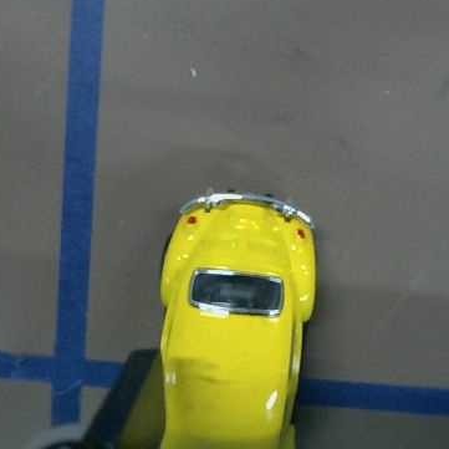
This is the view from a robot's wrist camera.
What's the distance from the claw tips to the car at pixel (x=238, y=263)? roughly 3.9 centimeters
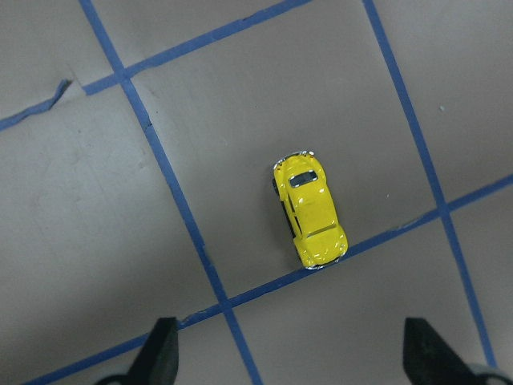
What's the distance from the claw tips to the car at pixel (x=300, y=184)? roughly 18.4 centimeters
